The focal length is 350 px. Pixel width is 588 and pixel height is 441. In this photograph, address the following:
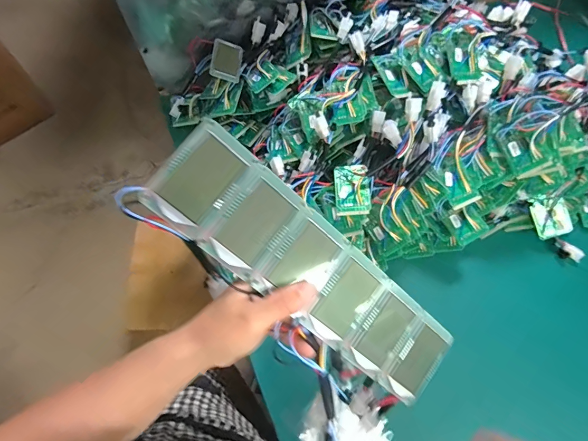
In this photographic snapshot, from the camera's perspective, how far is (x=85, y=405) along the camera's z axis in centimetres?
25.8

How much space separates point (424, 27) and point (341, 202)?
30.3 centimetres

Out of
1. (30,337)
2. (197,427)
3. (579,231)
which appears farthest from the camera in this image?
(30,337)

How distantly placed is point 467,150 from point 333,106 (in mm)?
210

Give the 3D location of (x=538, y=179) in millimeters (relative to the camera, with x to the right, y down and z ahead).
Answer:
(358, -61, 517)

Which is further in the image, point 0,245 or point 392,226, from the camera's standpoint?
point 0,245

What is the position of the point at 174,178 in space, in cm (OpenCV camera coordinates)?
(-8.1, -2.9, 24.0)

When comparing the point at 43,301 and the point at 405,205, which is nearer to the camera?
the point at 405,205

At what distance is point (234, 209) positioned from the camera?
0.835 feet

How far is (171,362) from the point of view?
0.838ft

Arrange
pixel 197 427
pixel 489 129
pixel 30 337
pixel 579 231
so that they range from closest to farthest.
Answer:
1. pixel 197 427
2. pixel 489 129
3. pixel 579 231
4. pixel 30 337

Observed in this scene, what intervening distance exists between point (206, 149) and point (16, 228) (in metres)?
1.614

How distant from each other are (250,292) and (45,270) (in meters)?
1.475

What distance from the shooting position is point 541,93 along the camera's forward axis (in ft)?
1.645

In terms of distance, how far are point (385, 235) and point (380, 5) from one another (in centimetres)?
37.8

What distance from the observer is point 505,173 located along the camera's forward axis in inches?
19.97

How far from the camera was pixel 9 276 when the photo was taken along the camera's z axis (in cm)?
135.7

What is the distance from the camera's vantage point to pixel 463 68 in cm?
51.7

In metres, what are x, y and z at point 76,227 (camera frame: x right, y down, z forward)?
(-0.869, 0.028, 1.407)

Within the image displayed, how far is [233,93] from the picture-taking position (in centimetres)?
59.9

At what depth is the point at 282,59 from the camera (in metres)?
0.618

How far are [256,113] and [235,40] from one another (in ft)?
0.529

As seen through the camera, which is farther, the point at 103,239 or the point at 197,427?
the point at 103,239
